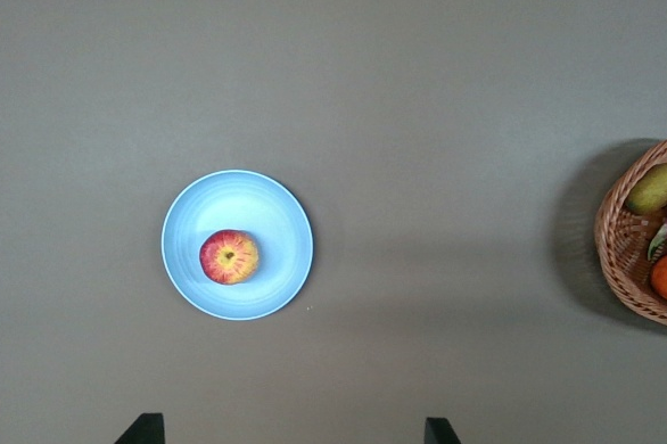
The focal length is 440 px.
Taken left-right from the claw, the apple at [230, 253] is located 105 millimeters to the left.
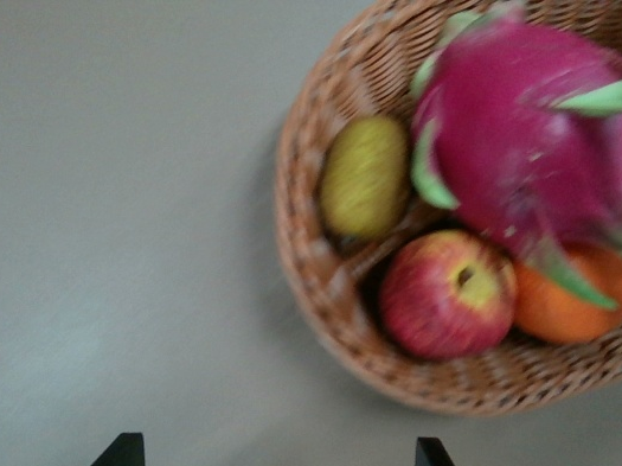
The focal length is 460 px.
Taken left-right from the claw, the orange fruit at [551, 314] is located 142 millimeters to the right.
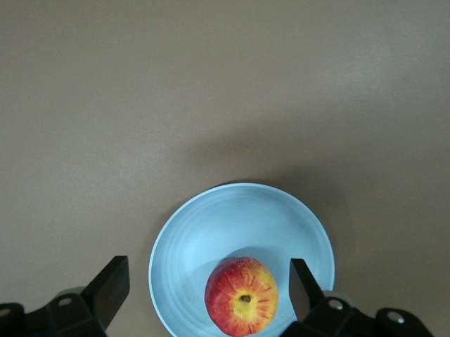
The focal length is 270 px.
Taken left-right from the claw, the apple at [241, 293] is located 24 millimeters to the right.
